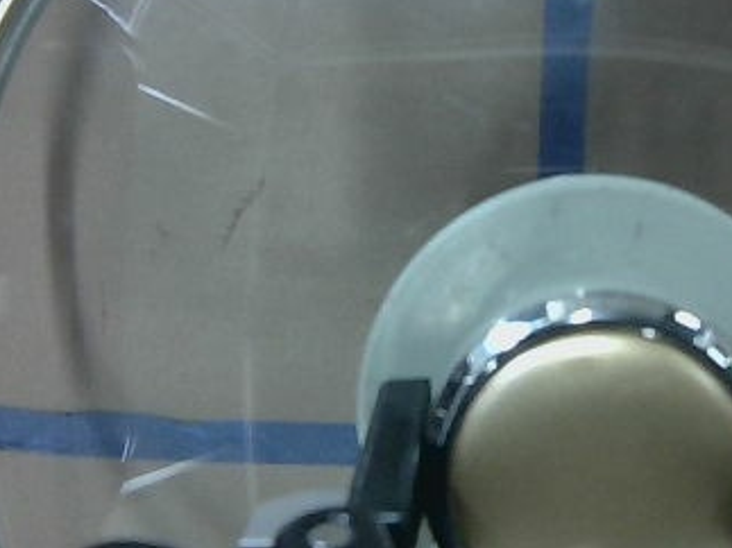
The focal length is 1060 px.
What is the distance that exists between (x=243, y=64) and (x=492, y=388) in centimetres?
11.9

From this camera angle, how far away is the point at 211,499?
244mm

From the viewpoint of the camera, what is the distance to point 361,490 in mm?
125

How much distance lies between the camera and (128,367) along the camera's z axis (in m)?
0.240

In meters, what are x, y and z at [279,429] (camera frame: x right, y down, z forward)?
(-0.018, 0.033, 0.239)

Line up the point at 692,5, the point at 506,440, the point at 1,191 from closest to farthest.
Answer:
the point at 506,440
the point at 692,5
the point at 1,191

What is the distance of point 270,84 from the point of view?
0.224 m

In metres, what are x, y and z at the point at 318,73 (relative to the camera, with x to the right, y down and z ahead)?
(-0.010, -0.042, 0.222)

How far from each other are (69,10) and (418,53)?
0.230 ft

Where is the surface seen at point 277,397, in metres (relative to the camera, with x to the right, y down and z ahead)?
(-0.019, 0.026, 0.238)

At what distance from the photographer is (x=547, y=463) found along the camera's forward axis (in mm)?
128

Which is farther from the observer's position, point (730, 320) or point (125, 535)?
point (125, 535)

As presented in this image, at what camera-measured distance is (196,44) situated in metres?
0.224

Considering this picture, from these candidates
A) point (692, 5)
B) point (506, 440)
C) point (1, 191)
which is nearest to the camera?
point (506, 440)

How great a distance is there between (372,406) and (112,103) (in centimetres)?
10.5

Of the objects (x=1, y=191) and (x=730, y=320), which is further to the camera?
(x=1, y=191)

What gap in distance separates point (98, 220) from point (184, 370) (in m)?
0.037

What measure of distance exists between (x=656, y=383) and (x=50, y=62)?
0.151 m

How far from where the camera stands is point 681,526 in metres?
0.127

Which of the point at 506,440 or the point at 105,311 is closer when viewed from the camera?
the point at 506,440

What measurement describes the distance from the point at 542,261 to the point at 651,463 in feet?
0.097

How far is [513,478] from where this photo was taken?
0.423 ft

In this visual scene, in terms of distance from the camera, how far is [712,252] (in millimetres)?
142
